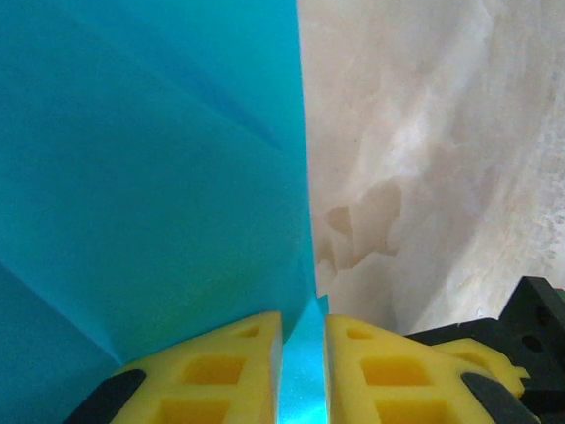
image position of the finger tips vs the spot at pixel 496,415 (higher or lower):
Higher.
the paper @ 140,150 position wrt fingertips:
Left: 2.6 cm / up: 5.1 cm / back: 1.2 cm.
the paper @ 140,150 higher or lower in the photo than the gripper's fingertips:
Higher.
